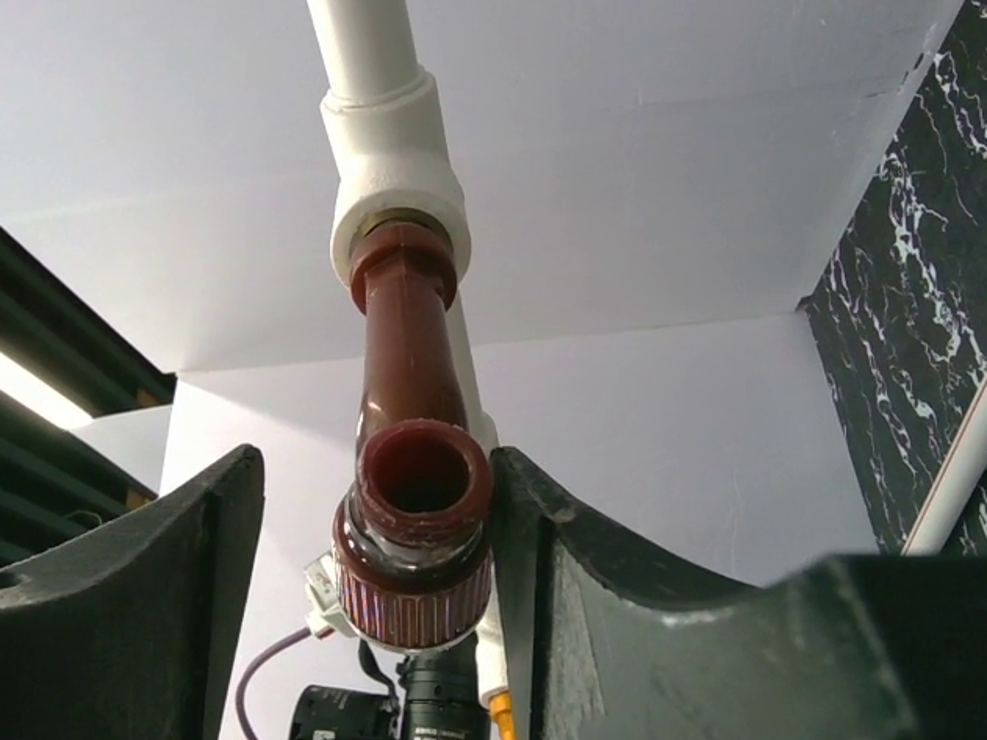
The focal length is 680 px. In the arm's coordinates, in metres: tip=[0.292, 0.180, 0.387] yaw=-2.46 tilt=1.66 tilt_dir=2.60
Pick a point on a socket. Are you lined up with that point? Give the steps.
Socket: pixel (394, 165)
Spot straight below the gripper: right of the picture
Gap right in the picture: about 0.004 m
Gap up in the picture: about -0.082 m
Picture right, in the arm's axes = (cos(yaw), sin(yaw)) = (cos(-2.46), sin(-2.46)) = (-0.777, -0.630)
Picture up, in the arm's axes = (-sin(yaw), cos(yaw)) = (0.630, -0.777)
Move = gap right * picture right + gap up * picture up = 0.004 * (-0.777, -0.630) + (-0.082) * (0.630, -0.777) = (-0.055, 0.061) m
Target = tip + move = (0.292, 0.180) + (-0.055, 0.061) = (0.237, 0.241) m
Distance to move = sqrt((-0.055)^2 + 0.061^2) = 0.082 m
Lined up (within 0.02 m)? 0.082 >= 0.02, so no
